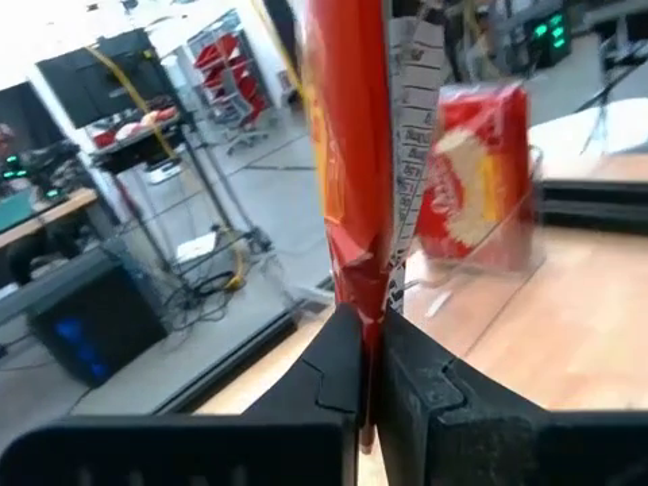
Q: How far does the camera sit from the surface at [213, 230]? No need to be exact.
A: Estimated at 305 cm.
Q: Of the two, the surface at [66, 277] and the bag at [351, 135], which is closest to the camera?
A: The bag at [351, 135] is in front.
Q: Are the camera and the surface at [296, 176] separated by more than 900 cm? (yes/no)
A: no
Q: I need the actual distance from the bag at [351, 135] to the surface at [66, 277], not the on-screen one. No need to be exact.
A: My estimate is 251 cm.
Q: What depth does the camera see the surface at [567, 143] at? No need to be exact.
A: Roughly 111 cm.
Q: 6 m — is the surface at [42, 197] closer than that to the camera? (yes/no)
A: yes
